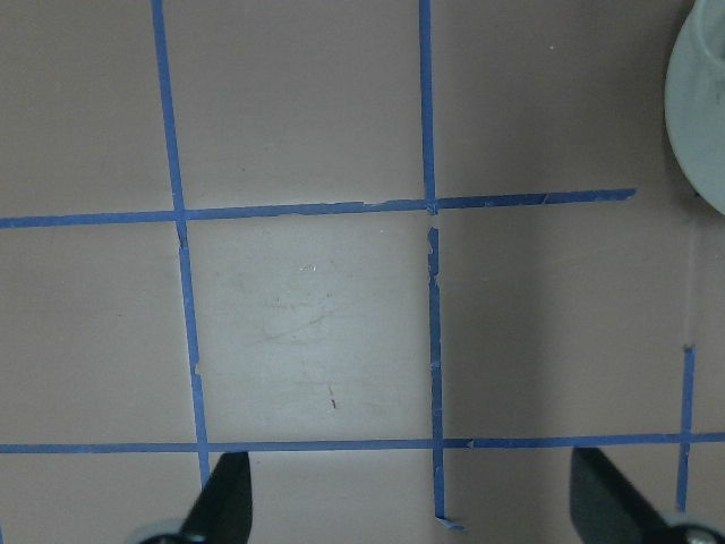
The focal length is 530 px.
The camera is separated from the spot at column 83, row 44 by 475 millimetres.
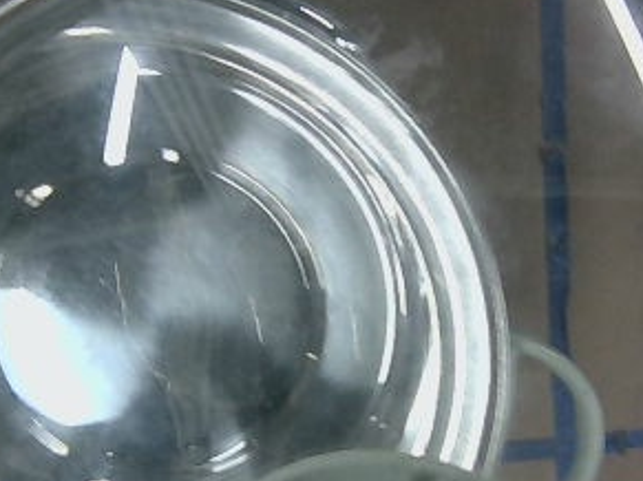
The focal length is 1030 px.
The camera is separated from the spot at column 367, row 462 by 155 millimetres.
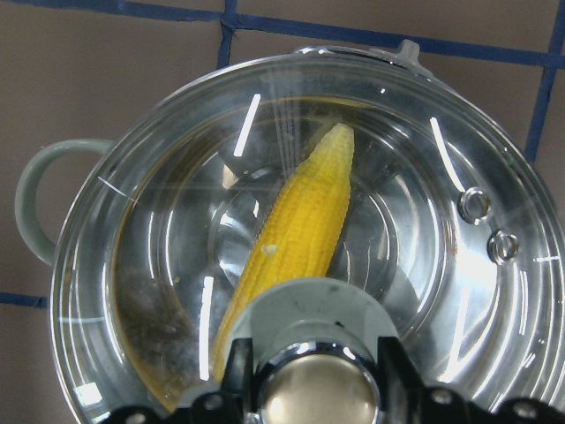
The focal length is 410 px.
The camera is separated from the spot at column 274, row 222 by 245 millimetres.
